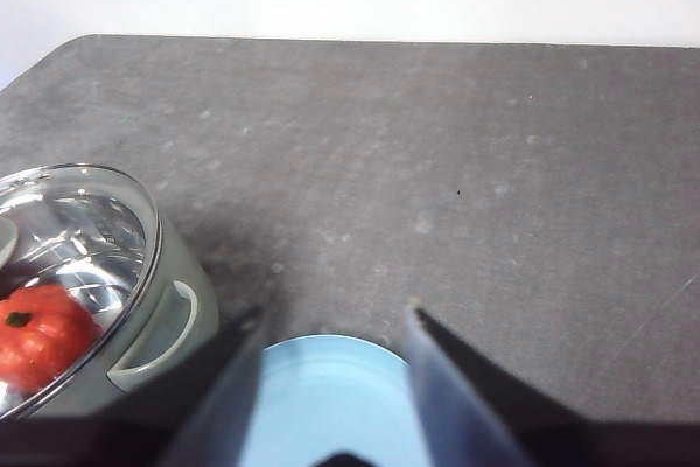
Hand placement for shoving the lid @ x=55, y=242 toward the gripper: left or right side of it, from the camera's view?

left

Measuring sideways from the lid @ x=55, y=242, which edge of the frame, left or right, could a ruler reach only in the longest distance?

right

